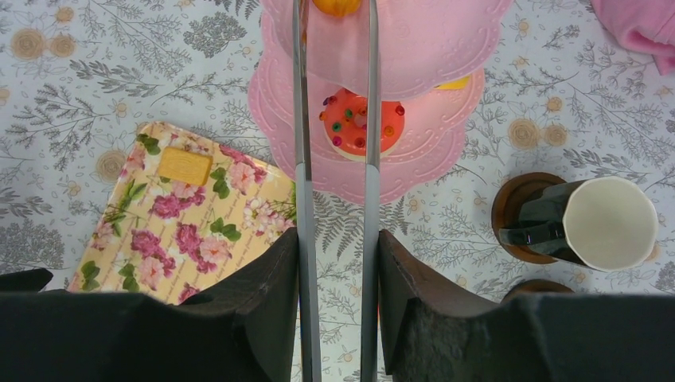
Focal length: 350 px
In top-left-origin pixel coordinates, is the y of the orange toy cake minus the y of the black mug negative or positive? -> negative
Which direction, right or left, is a sideways-moving arm going if it passes over the orange toy cake before the black mug? -> right
Between the claim that the orange toy cake is further left than the black mug and the claim that the black mug is further left than the orange toy cake, which is mistaken, the first claim or the second claim? -> the second claim
If the items were listed from top to bottom as they appear in the image, would the orange toy cake come after the black mug? -> no
